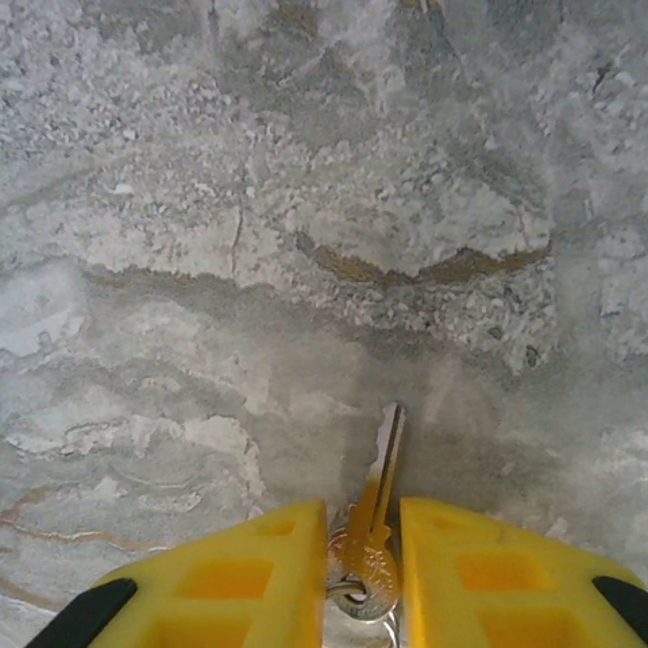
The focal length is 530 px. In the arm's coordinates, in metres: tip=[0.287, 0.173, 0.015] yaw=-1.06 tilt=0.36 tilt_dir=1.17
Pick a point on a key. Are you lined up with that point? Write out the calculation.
Key: at (386, 444)
Going straight down, the gripper lands at: (364, 524)
Offset right in the picture ≈ 0.004 m
Offset up in the picture ≈ 0.014 m
Picture right, in the arm's axes = (cos(yaw), sin(yaw)) = (cos(-1.06), sin(-1.06)) = (0.489, -0.872)
Picture up, in the arm's axes = (-sin(yaw), cos(yaw)) = (0.872, 0.489)
Move = offset right × picture right + offset up × picture up = 0.004 × (0.489, -0.872) + 0.014 × (0.872, 0.489) = (0.014, 0.003) m
Goal = tip + move = (0.287, 0.173) + (0.014, 0.003) = (0.301, 0.176) m
Length of the move = √(0.014² + 0.003²) = 0.014 m
Lined up (within 0.02 m)? 0.014 < 0.02, so yes
